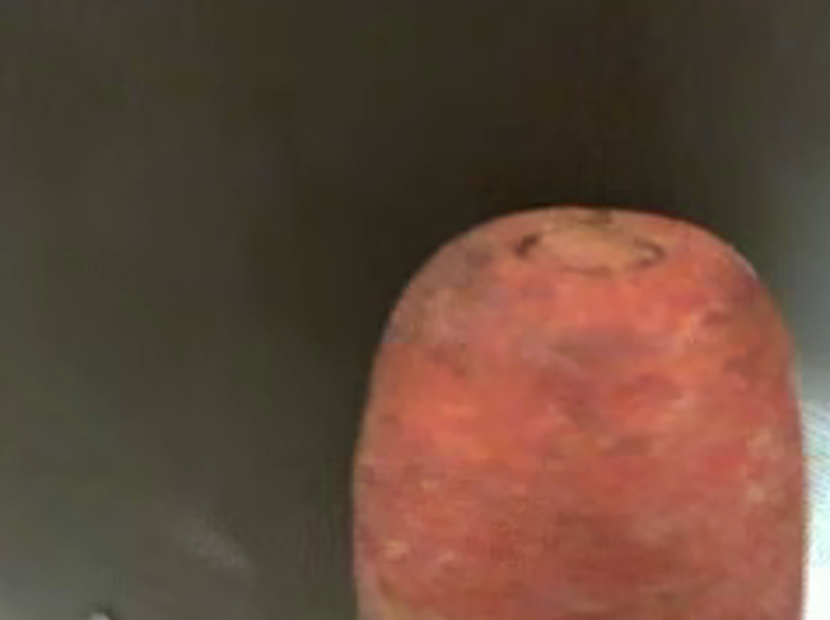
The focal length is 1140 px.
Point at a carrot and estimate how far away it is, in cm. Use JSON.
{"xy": [583, 443], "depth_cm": 6.5}
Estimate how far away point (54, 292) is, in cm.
8.0
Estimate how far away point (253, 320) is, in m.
0.081
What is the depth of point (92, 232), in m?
0.078
